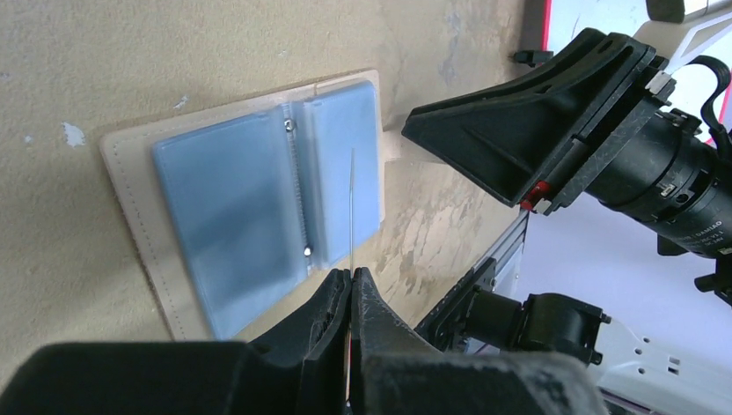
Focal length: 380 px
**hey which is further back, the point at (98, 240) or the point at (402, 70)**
the point at (402, 70)

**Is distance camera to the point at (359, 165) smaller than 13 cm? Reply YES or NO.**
NO

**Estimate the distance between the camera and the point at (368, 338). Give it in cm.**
about 8 cm

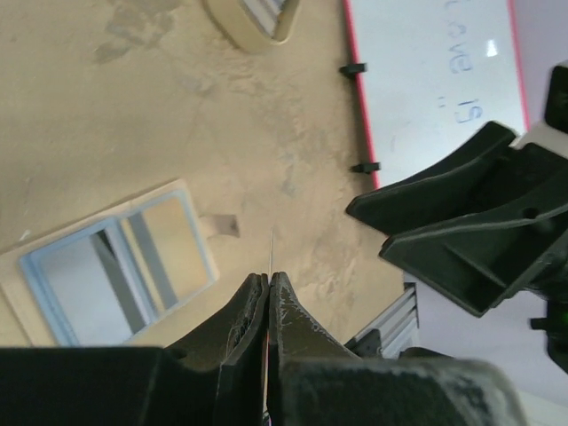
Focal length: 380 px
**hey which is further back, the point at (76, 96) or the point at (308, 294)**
the point at (308, 294)

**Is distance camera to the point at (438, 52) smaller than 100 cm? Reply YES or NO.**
YES

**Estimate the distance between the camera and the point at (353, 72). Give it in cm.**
about 58 cm

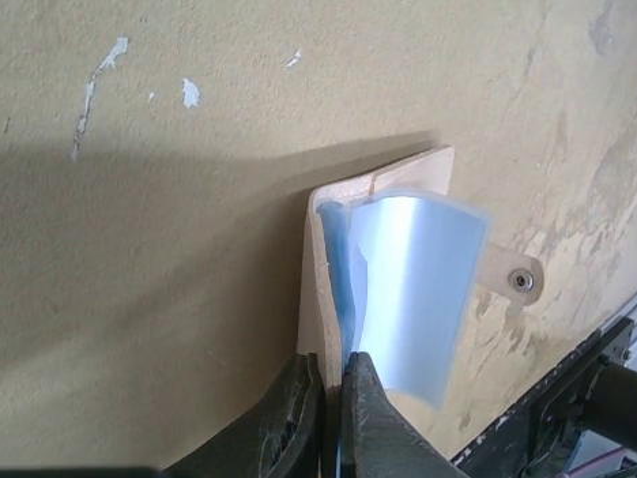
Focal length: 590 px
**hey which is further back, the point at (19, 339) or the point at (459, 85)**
the point at (459, 85)

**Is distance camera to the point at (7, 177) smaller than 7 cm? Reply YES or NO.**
NO

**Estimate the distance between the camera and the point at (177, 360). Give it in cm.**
about 18 cm

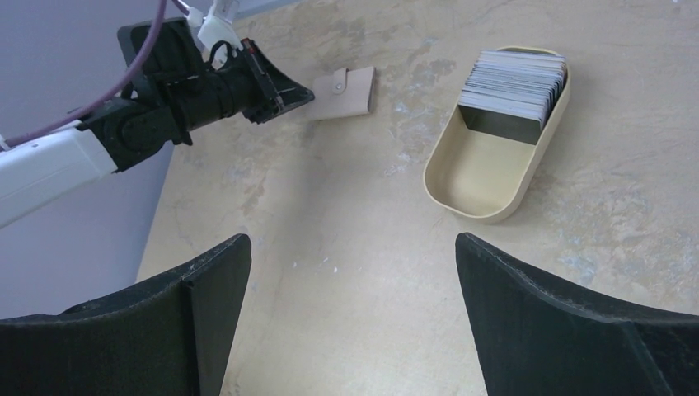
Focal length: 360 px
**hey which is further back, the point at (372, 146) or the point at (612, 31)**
the point at (372, 146)

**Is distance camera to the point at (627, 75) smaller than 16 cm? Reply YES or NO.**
NO

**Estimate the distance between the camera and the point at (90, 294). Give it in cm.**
about 70 cm

